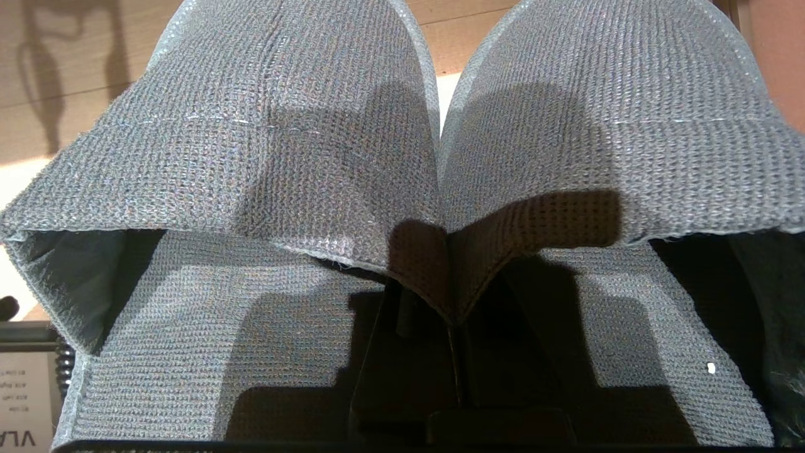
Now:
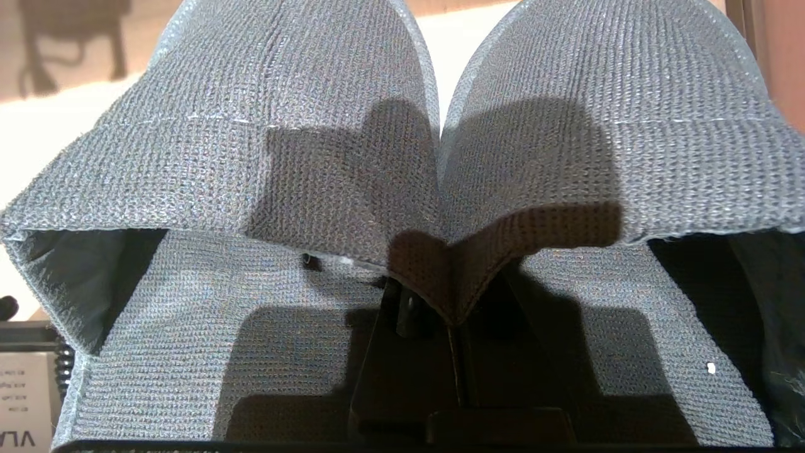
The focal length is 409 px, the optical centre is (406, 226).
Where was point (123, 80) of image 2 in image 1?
hidden
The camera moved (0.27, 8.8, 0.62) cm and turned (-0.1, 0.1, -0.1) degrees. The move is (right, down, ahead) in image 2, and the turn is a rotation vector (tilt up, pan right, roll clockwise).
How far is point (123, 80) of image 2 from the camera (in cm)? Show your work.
In image 1: hidden, so can't triangulate
Depth ≈ 53.0 cm
